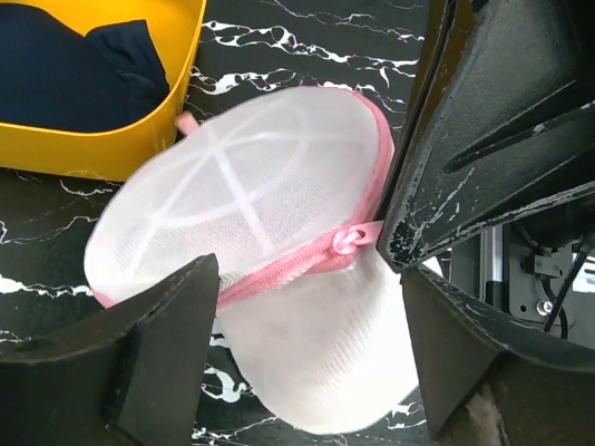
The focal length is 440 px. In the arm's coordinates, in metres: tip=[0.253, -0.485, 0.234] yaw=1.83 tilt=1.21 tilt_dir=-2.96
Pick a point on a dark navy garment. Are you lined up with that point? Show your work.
Dark navy garment: at (30, 73)
Spot straight below the gripper: (312, 272)
Gap right in the image ≈ -0.180 m
Gap up in the image ≈ 0.168 m
Image right, in the arm's axes = (cos(yaw), sin(yaw)) = (cos(1.83), sin(1.83)) = (-0.256, 0.967)
Image up, in the arm's axes = (-sin(yaw), cos(yaw)) = (-0.967, -0.256)
Move = gap right × image right + gap up × image up = -0.180 × (-0.256, 0.967) + 0.168 × (-0.967, -0.256) = (-0.116, -0.217) m
Goal = tip + move = (0.253, -0.485) + (-0.116, -0.217) = (0.137, -0.702) m
Distance to move = √((-0.116)² + (-0.217)²) = 0.246 m
Lined up (within 0.02 m)? 0.246 ≥ 0.02, so no
